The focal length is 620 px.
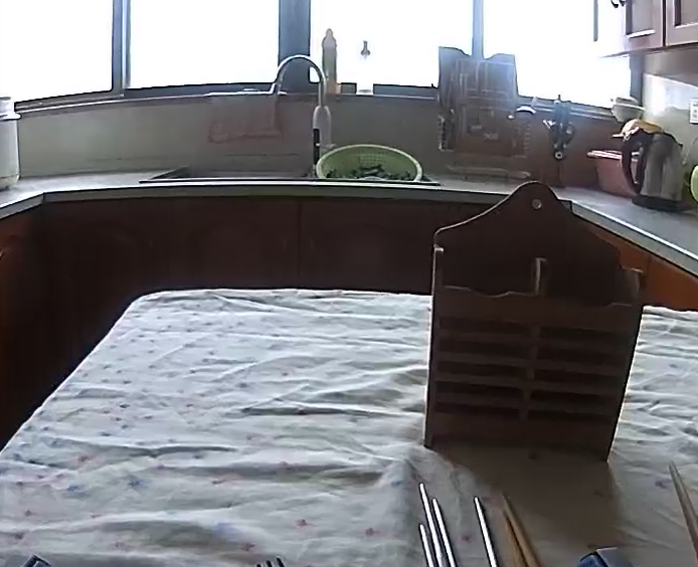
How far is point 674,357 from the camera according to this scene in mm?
623

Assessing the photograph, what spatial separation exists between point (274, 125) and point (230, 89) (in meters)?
0.294

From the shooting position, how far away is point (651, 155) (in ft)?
5.235

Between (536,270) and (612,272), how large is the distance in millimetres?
79

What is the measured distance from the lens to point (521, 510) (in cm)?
35.4

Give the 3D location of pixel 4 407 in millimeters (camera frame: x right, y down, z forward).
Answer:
(-858, 287, 1357)

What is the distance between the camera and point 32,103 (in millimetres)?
2143

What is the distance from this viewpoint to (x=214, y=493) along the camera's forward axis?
1.178 ft

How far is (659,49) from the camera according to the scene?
5.033ft

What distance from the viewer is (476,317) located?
0.404 meters

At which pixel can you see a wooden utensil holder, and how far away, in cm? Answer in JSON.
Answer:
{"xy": [530, 343], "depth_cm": 40.4}

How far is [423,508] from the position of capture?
0.352 m

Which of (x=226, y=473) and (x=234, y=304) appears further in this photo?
(x=234, y=304)

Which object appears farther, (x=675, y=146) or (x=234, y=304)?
(x=675, y=146)

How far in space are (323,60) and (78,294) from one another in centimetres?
108.9

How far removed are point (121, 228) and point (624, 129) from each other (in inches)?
64.79

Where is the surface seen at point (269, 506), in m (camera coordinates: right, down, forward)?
(-0.047, 0.131, 0.349)

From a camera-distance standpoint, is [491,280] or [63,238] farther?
[63,238]

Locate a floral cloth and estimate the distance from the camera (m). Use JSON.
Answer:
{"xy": [191, 502], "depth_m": 0.348}

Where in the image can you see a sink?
(302, 175)
